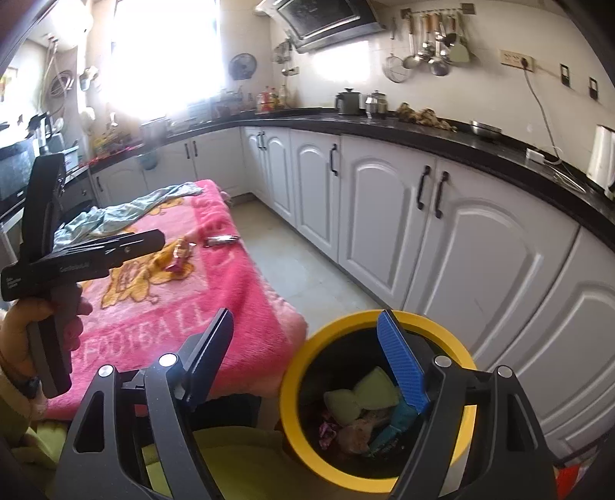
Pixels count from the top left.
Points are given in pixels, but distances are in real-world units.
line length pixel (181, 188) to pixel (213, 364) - 848 mm
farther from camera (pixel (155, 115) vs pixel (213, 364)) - pixel (155, 115)
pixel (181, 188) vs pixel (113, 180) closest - pixel (181, 188)
